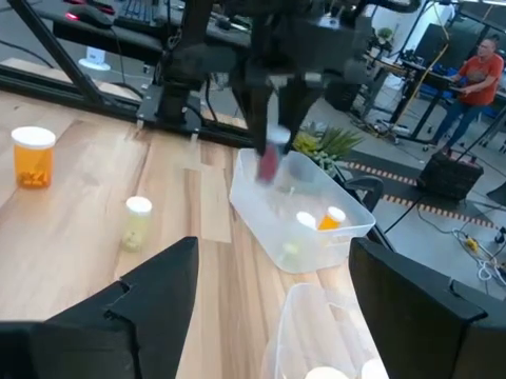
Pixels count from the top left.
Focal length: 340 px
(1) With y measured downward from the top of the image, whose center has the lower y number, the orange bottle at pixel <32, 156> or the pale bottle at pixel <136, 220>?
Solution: The orange bottle
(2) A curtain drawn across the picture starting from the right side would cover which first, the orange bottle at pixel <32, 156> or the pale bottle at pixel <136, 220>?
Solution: The pale bottle
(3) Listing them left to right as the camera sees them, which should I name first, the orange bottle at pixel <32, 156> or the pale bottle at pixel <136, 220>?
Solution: The orange bottle
